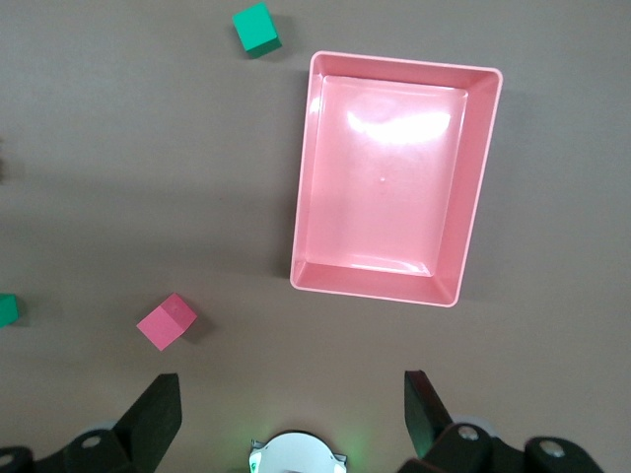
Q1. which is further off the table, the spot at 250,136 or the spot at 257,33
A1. spot at 257,33

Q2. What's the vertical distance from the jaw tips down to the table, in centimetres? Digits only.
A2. 47.2

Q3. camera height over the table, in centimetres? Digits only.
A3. 61.5

